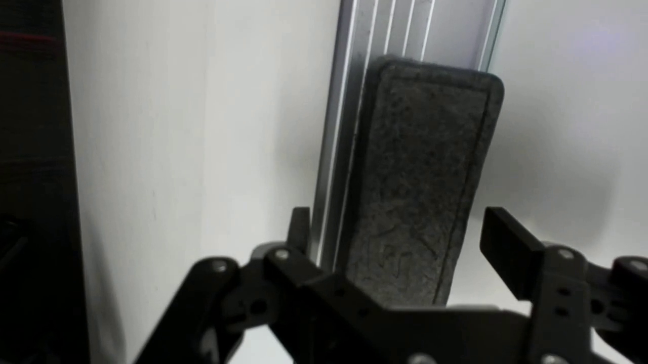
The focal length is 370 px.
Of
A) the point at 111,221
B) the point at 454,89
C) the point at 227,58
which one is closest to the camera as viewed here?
the point at 454,89

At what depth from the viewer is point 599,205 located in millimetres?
177

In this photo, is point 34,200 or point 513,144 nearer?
point 513,144

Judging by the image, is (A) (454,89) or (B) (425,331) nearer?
(B) (425,331)

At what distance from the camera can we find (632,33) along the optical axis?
16.0 cm

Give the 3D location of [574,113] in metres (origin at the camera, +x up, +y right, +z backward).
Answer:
(0.034, 0.118, -0.178)

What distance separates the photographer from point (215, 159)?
0.381 meters

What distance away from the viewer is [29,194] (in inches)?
39.53

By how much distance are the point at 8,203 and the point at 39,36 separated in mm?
443

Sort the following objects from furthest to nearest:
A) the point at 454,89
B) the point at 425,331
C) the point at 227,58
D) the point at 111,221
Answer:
the point at 111,221 > the point at 227,58 > the point at 454,89 > the point at 425,331

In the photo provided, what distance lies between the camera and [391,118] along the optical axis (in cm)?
15.2

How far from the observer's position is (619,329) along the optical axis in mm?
114

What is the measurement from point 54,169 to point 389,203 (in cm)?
117.7

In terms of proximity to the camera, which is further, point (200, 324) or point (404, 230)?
point (404, 230)

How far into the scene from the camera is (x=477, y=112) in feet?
0.508

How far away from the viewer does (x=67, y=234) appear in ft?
3.616

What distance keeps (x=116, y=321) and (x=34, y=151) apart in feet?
1.717

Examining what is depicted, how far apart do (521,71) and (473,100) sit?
6.0cm

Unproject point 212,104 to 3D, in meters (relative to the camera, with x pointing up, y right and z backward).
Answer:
(0.080, -0.115, -0.372)

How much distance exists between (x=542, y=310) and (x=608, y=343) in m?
0.051

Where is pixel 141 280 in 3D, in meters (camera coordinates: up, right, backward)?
(-0.169, -0.324, -0.647)

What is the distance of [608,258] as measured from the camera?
177 millimetres

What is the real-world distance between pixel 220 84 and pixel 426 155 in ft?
0.845
